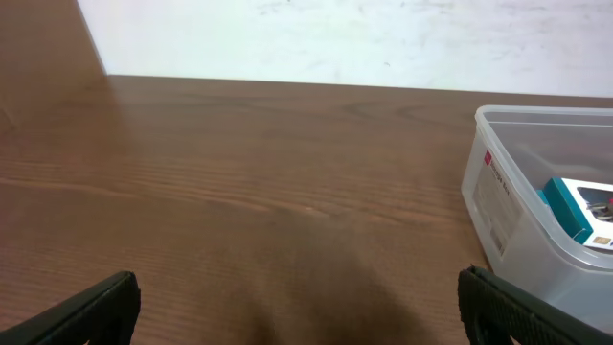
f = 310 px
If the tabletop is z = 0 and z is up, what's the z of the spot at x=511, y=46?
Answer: Approx. 8.0 cm
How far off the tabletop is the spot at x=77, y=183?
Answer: Approx. 0.0 cm
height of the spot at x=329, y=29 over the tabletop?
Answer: Approx. 9.9 cm
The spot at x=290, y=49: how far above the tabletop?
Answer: Approx. 6.4 cm
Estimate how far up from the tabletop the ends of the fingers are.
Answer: Approx. 15.5 cm
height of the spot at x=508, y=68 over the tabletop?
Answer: Approx. 4.3 cm
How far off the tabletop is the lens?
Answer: Approx. 24.0 cm
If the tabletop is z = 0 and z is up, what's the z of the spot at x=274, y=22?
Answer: Approx. 11.0 cm
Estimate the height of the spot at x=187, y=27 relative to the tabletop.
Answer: Approx. 9.9 cm
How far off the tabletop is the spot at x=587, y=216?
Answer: Approx. 2.9 cm
